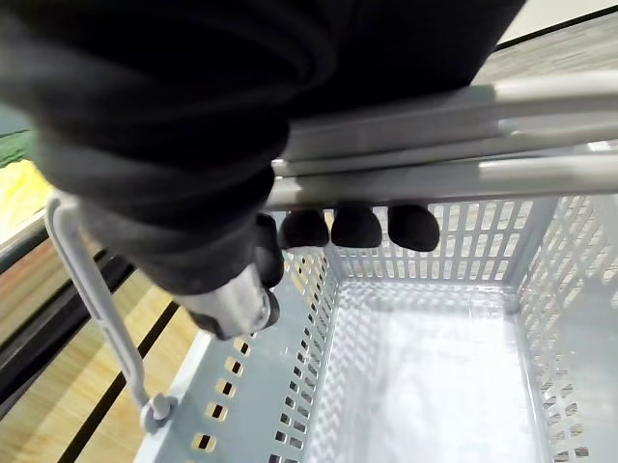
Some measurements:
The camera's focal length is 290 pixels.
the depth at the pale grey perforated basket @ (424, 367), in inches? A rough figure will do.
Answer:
Maybe 12in.
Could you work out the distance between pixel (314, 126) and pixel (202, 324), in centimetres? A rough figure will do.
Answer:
approx 7cm
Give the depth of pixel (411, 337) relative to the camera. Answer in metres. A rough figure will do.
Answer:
About 0.32m.
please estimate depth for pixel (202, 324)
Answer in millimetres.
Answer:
It's 89mm away.
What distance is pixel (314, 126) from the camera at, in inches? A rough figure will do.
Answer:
3in or so.
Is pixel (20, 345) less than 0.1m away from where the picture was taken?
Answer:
Nope
